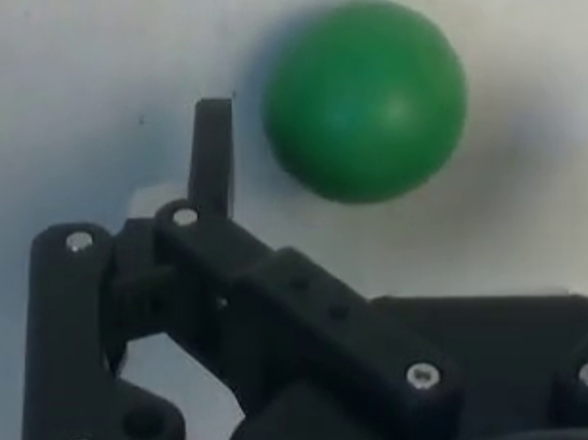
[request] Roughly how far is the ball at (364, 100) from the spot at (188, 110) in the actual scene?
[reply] Roughly 0.056 metres.
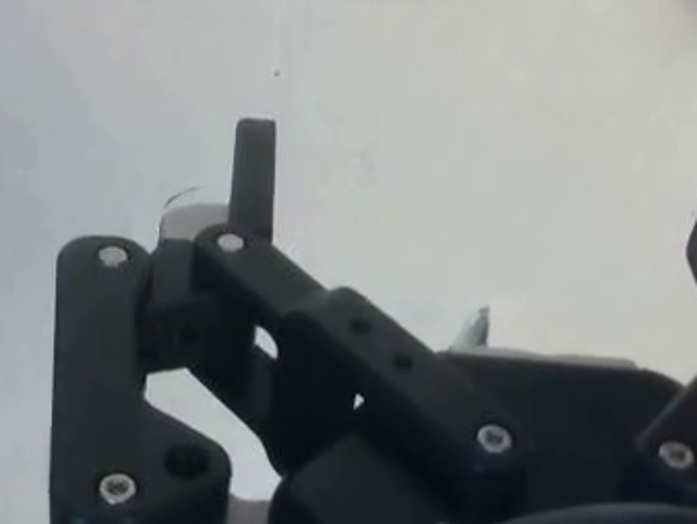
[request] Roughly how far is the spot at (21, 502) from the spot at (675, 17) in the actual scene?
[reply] Roughly 0.404 metres.
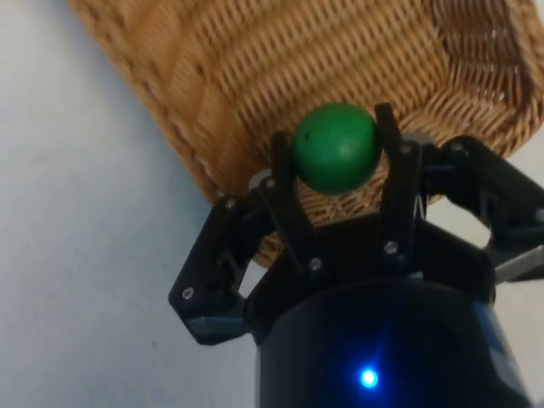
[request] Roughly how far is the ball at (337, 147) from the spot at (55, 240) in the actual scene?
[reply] Roughly 0.226 metres.
